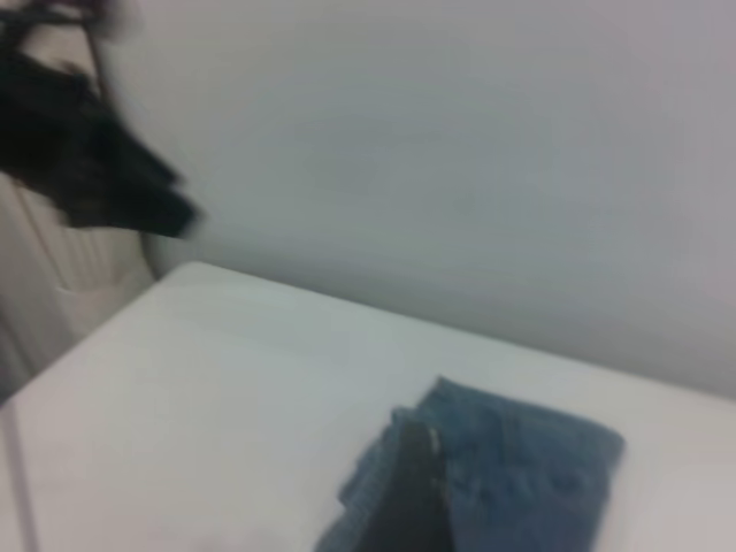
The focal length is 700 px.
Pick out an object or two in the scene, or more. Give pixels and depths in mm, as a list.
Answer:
- pants (518, 482): 716 mm
- table (207, 380): 963 mm

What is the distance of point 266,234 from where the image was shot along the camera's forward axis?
113.8 cm

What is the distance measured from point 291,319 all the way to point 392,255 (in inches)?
7.05

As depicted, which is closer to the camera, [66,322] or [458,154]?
[458,154]

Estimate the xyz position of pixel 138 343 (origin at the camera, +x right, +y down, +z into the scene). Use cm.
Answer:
(-33.6, 9.1, 105.3)

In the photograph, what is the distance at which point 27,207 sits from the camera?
1.140 m

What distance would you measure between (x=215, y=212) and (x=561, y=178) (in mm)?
585

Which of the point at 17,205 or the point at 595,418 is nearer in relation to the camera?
the point at 595,418

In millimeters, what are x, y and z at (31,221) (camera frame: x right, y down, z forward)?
(-545, -101, 1162)

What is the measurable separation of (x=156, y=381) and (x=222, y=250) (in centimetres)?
31.4

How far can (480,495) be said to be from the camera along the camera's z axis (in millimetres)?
713

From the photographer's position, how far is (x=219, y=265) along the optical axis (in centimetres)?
124.2

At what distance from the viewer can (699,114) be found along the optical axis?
71.2 cm

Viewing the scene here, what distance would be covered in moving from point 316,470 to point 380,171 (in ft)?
1.310

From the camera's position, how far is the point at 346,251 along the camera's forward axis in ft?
3.525

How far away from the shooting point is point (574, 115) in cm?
77.1

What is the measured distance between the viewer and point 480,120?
2.710 feet
